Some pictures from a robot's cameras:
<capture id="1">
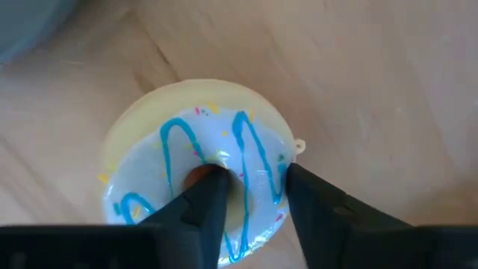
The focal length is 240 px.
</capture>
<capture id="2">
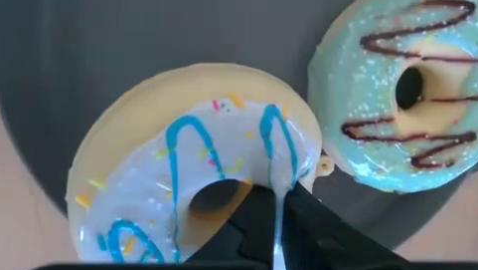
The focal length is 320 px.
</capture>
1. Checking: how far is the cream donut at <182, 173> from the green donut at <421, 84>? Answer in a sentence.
Going straight from the cream donut at <182, 173> to the green donut at <421, 84> covers 9.6 centimetres.
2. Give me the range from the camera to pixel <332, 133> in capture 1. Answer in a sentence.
From the lens, pixel <332, 133> in capture 1 is about 11.1 centimetres away.
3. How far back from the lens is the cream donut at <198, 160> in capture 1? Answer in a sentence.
From the lens, the cream donut at <198, 160> in capture 1 is about 8.7 centimetres away.
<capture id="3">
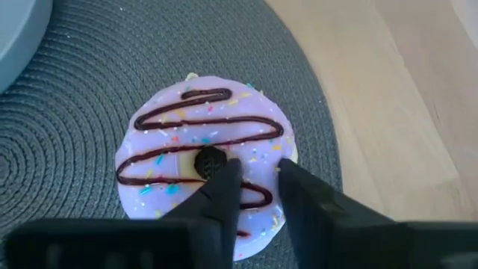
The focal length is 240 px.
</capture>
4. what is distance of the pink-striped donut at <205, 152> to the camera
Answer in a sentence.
The range from the camera to the pink-striped donut at <205, 152> is 10.1 centimetres.
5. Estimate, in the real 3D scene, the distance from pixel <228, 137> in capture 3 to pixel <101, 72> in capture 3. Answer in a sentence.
Between pixel <228, 137> in capture 3 and pixel <101, 72> in capture 3, the distance is 9.1 centimetres.
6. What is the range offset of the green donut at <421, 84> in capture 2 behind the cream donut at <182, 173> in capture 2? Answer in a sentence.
Compared with the cream donut at <182, 173> in capture 2, the green donut at <421, 84> in capture 2 is farther from the lens by 3.2 centimetres.
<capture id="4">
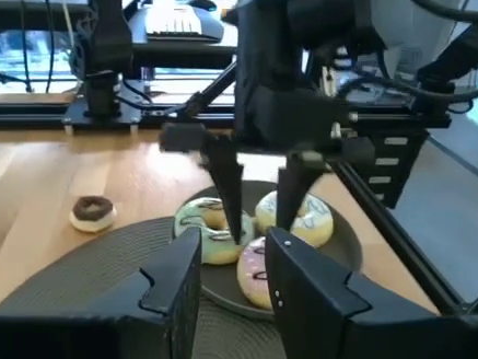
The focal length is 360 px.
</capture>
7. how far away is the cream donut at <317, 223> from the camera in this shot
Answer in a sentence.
The distance from the camera to the cream donut at <317, 223> is 38.7 centimetres.
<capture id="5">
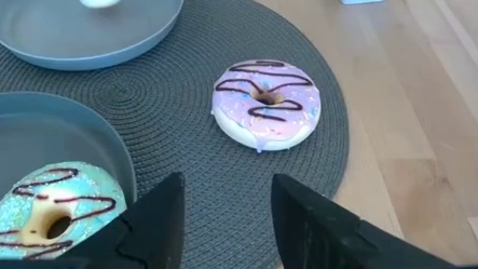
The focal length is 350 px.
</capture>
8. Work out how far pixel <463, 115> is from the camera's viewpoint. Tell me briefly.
The photo places pixel <463, 115> at a depth of 31.4 centimetres.
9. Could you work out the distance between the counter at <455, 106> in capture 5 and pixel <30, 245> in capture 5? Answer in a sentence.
The distance from the counter at <455, 106> in capture 5 to pixel <30, 245> in capture 5 is 33.6 centimetres.
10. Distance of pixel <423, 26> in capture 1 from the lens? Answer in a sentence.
The distance from the camera to pixel <423, 26> in capture 1 is 9.9 centimetres.
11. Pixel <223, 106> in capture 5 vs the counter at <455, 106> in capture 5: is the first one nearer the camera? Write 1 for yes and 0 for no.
1
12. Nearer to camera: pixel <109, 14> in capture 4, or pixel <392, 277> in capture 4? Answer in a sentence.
Between pixel <392, 277> in capture 4 and pixel <109, 14> in capture 4, the nearer to the camera turns out to be pixel <392, 277> in capture 4.
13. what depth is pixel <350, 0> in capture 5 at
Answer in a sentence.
Seen from the camera, pixel <350, 0> in capture 5 lies at a depth of 40.0 centimetres.
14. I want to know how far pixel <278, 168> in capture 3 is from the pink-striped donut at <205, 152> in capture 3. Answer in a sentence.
The actual distance between pixel <278, 168> in capture 3 and the pink-striped donut at <205, 152> in capture 3 is close to 3.0 centimetres.
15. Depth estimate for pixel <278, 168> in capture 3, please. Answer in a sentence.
Pixel <278, 168> in capture 3 has a depth from the camera of 9.9 centimetres.
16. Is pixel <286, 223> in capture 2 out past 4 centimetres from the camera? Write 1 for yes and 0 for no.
1
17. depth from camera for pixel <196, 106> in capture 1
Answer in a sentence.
Pixel <196, 106> in capture 1 lies at roughly 8.4 centimetres from the camera.
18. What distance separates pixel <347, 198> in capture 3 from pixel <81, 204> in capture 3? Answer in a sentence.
The vector from pixel <347, 198> in capture 3 to pixel <81, 204> in capture 3 has a length of 12.3 centimetres.
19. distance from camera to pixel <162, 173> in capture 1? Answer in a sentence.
Measured from the camera, pixel <162, 173> in capture 1 is 8.7 centimetres away.
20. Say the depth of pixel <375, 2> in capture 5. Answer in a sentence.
Seen from the camera, pixel <375, 2> in capture 5 lies at a depth of 40.8 centimetres.
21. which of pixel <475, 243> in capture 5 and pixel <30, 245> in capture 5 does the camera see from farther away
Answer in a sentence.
Of pixel <475, 243> in capture 5 and pixel <30, 245> in capture 5, the more distant from the viewpoint is pixel <475, 243> in capture 5.
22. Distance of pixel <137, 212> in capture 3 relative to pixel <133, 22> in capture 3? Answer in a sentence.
A string stretched from pixel <133, 22> in capture 3 to pixel <137, 212> in capture 3 would measure 11.4 centimetres.
